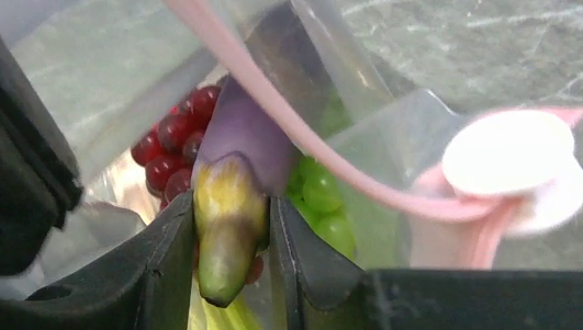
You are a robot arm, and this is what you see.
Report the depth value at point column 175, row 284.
About 104 mm.
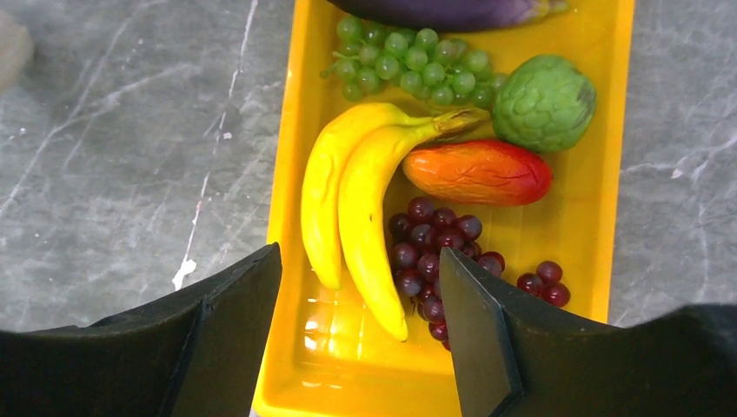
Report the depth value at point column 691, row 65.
About 323 mm.
